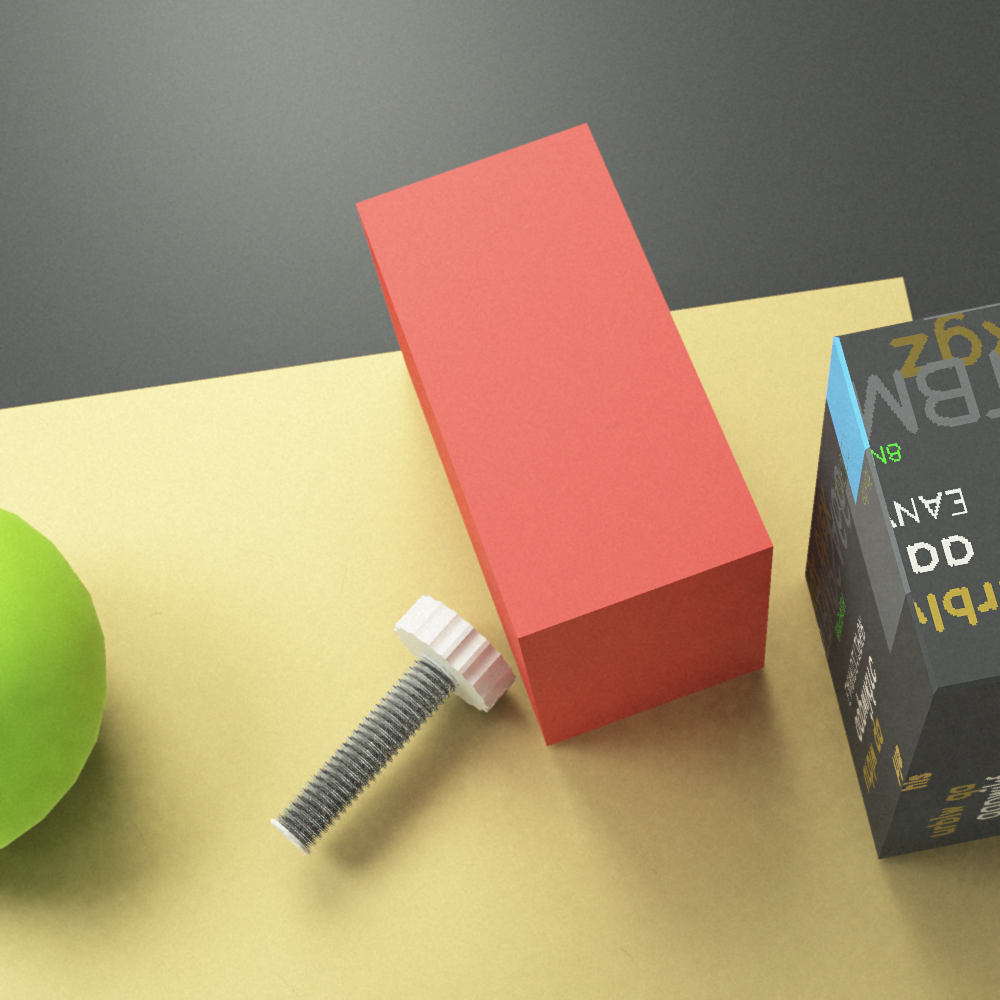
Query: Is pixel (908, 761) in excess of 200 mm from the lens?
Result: yes
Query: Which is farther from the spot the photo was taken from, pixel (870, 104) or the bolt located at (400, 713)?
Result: pixel (870, 104)
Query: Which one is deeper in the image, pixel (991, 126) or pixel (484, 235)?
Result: pixel (991, 126)
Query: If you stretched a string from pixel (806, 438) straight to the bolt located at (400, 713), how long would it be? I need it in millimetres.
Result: 121
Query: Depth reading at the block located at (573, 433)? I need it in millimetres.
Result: 401
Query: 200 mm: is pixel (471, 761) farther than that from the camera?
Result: yes
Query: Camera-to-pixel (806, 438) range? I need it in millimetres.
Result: 477
